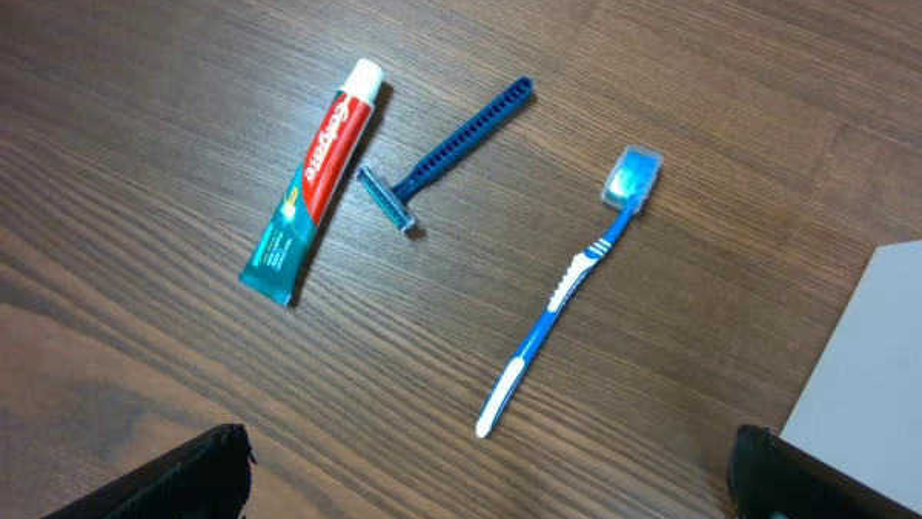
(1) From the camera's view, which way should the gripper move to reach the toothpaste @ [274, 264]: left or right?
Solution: Left.
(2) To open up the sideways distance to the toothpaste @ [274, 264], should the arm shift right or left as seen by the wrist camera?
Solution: Right.
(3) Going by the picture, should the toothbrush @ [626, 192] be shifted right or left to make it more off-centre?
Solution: Right.
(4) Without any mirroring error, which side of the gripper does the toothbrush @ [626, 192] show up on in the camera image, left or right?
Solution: Right.
